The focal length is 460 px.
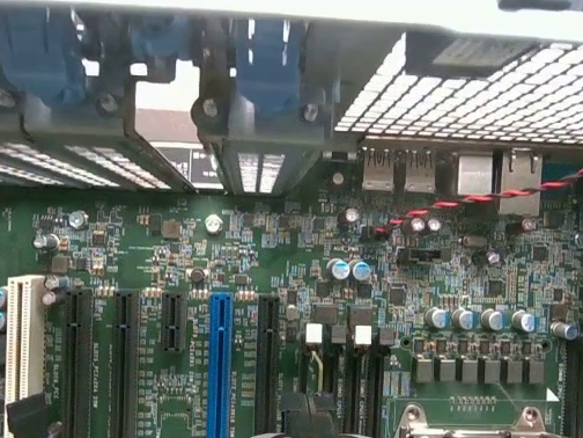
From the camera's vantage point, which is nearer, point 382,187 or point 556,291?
point 382,187

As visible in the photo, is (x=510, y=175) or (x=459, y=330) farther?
(x=459, y=330)

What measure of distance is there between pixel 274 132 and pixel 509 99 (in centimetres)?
7.5

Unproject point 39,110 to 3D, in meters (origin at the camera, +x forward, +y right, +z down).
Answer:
(0.090, -0.050, -0.022)

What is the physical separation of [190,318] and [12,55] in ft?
0.46

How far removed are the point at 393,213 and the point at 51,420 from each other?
17.7 centimetres

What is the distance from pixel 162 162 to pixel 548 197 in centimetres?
17.9

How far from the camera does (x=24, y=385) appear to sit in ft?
0.58

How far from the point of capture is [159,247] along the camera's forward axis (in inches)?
7.83

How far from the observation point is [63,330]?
0.19 meters

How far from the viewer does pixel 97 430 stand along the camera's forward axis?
192mm

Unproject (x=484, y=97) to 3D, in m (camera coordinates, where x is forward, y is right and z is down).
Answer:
(0.129, 0.053, -0.033)

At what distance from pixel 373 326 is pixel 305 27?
0.478ft

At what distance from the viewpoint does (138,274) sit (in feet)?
0.65

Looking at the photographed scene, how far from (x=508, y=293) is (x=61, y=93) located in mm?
200

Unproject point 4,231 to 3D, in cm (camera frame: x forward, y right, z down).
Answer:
(19.3, -12.5, 0.5)

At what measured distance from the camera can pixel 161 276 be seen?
0.20m

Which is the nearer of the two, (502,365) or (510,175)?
(510,175)

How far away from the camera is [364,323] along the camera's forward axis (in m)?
0.20

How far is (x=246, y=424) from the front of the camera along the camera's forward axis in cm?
19.8

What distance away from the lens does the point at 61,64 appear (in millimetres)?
81
